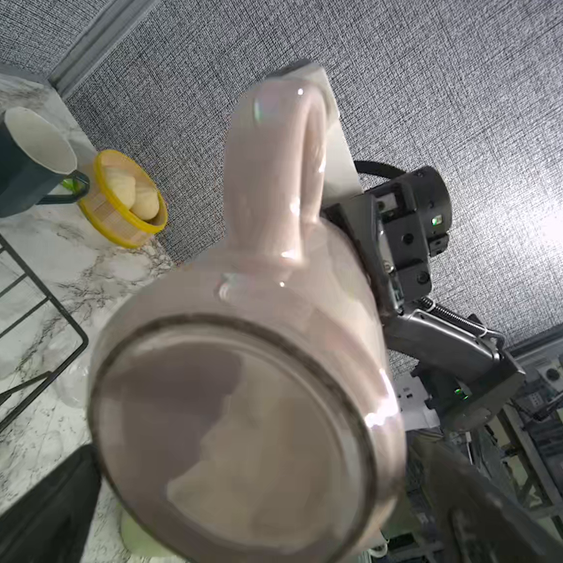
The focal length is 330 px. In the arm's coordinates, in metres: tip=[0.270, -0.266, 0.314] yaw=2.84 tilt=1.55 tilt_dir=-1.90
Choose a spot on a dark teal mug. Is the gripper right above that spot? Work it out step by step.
Dark teal mug: pixel (22, 159)
Going straight down, the gripper lands: left of the image
Offset right in the image ≈ -0.164 m (measured parallel to the ground, though from here the point appears right of the landing spot)
Offset up in the image ≈ 0.302 m
Image right, in the arm's axes = (cos(yaw), sin(yaw)) = (cos(2.84), sin(2.84)) = (-0.955, 0.297)
Image up, in the arm's axes = (-sin(yaw), cos(yaw)) = (-0.297, -0.955)
Move = offset right × image right + offset up × image up = -0.164 × (-0.955, 0.297) + 0.302 × (-0.297, -0.955) = (0.067, -0.337) m
Goal = tip + move = (0.270, -0.266) + (0.067, -0.337) = (0.337, -0.603) m
Distance to move = √(0.067² + (-0.337)²) = 0.344 m
Lined up (within 0.02 m)? 0.344 ≥ 0.02, so no
